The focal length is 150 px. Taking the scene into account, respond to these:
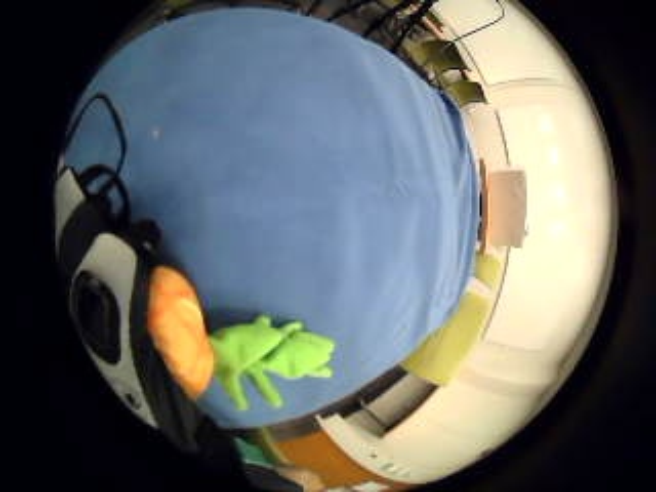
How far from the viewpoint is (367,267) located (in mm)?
124

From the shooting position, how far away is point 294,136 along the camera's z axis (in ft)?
0.27

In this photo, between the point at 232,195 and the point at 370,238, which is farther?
the point at 370,238

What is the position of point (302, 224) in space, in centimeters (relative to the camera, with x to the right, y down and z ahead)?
(-1.9, -0.7, 9.3)

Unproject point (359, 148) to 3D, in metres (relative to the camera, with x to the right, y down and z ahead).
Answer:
(0.020, -0.067, 0.107)

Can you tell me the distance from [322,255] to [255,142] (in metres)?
0.08

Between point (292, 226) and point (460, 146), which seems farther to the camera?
point (460, 146)

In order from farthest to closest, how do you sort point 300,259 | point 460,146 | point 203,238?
point 460,146
point 300,259
point 203,238

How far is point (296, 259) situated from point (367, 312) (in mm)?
87

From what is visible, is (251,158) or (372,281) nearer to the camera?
(251,158)

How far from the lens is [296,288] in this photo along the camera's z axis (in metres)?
0.10

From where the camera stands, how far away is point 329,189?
0.10 metres

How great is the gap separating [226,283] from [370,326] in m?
0.13

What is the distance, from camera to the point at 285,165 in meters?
0.08

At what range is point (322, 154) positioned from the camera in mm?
94

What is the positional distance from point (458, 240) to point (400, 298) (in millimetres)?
181

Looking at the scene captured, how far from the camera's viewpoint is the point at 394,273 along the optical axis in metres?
0.14

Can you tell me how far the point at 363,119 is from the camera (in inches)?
4.13

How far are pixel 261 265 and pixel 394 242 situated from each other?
113 mm

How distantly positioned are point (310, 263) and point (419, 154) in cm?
16.4

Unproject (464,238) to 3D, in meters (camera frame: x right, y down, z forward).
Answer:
(0.264, 0.004, 0.251)

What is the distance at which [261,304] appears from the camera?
8.5cm

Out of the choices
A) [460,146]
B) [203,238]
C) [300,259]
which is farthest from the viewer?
[460,146]
